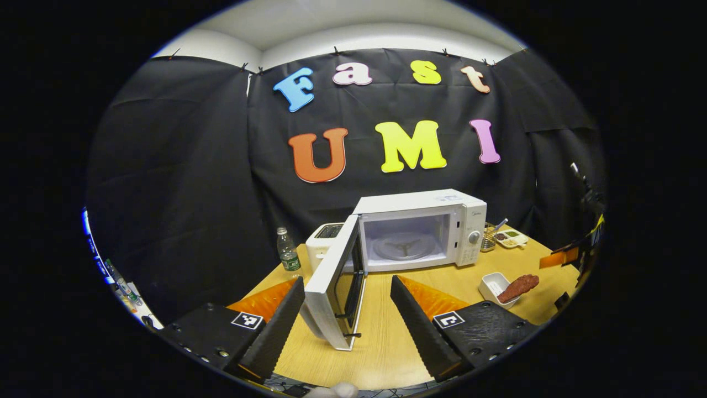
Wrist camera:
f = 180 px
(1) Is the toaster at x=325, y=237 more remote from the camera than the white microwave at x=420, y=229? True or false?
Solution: False
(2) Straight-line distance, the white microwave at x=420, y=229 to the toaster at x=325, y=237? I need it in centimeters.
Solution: ~37.7 centimeters
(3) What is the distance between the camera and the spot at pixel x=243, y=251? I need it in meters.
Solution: About 0.708 meters from the camera.
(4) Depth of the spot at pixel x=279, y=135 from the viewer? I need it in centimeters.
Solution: It's 79.7 centimeters away.
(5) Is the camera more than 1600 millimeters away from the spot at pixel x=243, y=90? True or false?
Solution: False
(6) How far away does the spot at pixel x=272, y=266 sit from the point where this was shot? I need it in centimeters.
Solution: Maybe 84.5 centimeters.
